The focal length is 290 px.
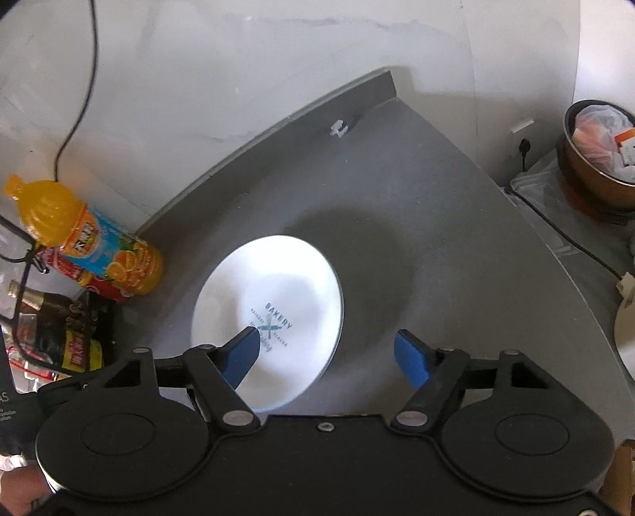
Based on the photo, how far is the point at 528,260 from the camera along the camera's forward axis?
0.710 ft

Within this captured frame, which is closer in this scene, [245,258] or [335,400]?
[335,400]

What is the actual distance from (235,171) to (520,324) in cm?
38.4

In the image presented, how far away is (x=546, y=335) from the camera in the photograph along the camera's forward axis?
18.4cm

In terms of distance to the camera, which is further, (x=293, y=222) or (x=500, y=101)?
(x=500, y=101)

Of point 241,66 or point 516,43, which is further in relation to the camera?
point 516,43

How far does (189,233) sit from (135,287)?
0.397ft

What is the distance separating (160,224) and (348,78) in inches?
13.78

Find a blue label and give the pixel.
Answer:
(91,242)

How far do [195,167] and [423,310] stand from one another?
34.5 cm

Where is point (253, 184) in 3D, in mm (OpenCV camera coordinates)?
(-104, -105, 402)

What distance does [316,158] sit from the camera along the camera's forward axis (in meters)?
0.374

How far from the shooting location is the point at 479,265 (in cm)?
23.5

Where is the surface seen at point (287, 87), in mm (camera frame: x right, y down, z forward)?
(-50, -219, 329)

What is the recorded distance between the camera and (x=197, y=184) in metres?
0.382

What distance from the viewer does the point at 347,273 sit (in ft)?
0.930

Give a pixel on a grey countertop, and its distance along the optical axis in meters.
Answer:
[437, 245], 0.259 meters

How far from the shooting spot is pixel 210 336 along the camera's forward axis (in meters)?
0.290

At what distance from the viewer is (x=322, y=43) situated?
293 millimetres
